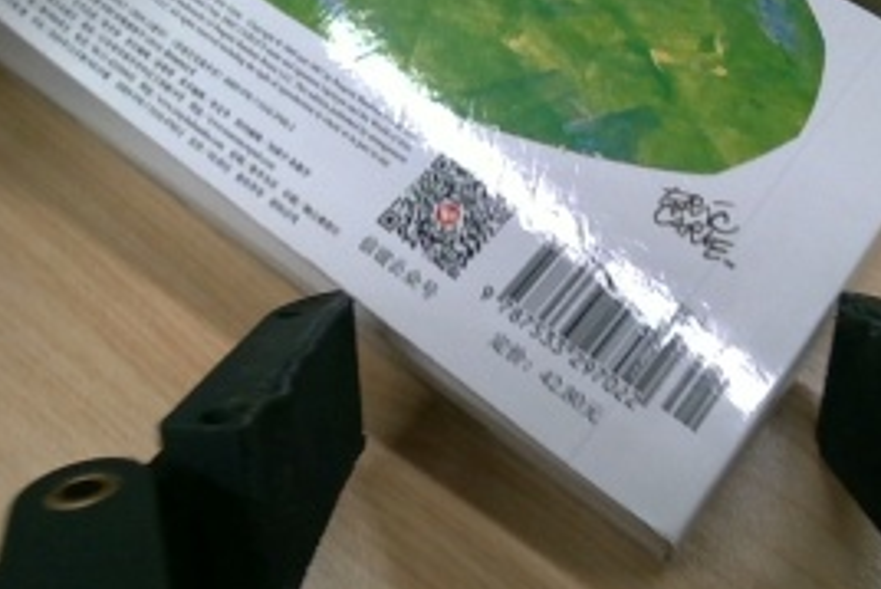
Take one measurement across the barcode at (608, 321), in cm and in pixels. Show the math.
Physical size: about 3.2 cm
Opposite edges: (527, 262), (715, 400)
Size in pixels = sqrt((715 - 527)^2 + (400 - 262)^2) = 233 px
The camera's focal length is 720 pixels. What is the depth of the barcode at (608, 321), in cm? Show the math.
Depth = focal length * physical size / size in pixels = 720 * 3.2 / 233 = 9.9 cm
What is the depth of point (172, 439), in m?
0.064
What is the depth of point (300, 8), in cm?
11.9
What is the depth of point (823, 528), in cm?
9.8
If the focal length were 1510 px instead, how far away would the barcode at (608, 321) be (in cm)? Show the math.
Depth = focal length * physical size / size in pixels = 1510 * 3.2 / 233 = 20.7 cm
